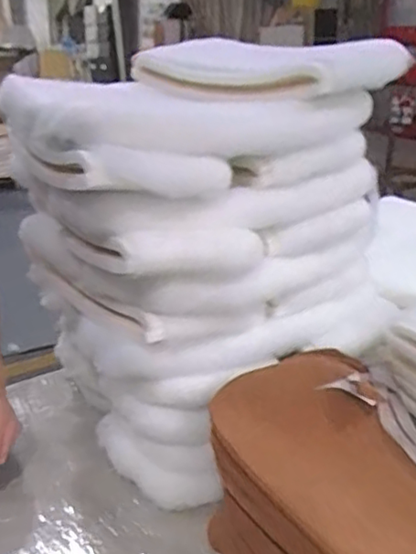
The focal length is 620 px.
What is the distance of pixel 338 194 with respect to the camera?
2.996 ft

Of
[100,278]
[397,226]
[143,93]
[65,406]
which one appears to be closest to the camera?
[100,278]

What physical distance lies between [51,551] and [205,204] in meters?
0.520

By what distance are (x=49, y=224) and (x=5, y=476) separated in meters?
0.407

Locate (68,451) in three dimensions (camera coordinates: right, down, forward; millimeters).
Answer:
(-236, 293, 1044)

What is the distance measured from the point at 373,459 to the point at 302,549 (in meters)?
0.201

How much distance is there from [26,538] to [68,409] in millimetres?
311

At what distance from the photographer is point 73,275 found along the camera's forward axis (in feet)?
3.130

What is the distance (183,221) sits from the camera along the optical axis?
77.0 cm

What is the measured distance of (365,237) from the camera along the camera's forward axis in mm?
969

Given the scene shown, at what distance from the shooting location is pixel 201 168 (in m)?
0.789

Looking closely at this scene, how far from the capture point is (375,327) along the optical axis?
1020 millimetres

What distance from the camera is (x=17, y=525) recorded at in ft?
2.902

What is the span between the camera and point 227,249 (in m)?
0.808

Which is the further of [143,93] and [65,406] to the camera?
[65,406]

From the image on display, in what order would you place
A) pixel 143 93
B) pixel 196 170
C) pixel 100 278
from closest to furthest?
pixel 196 170, pixel 100 278, pixel 143 93

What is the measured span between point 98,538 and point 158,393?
0.234 metres

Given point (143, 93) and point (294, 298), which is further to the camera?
point (143, 93)

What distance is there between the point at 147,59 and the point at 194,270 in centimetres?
49.5

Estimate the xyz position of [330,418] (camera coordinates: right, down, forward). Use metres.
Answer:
(0.167, 0.192, 0.855)

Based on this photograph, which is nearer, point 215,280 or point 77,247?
point 215,280

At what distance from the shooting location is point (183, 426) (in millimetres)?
883

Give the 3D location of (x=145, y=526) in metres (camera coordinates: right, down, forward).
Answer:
(-0.090, 0.358, 0.894)
